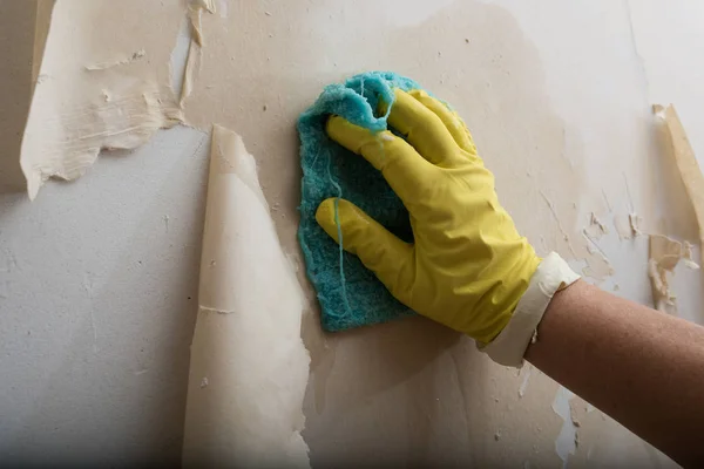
width of the yellow rubber glove at (442, 221) in scene (mm)	99
breadth of the glove thumb at (367, 242) (mm)	26
the glove finger at (384, 156) width (mm)	24
the glove finger at (384, 156) / the blue sponge at (354, 187) larger	blue sponge
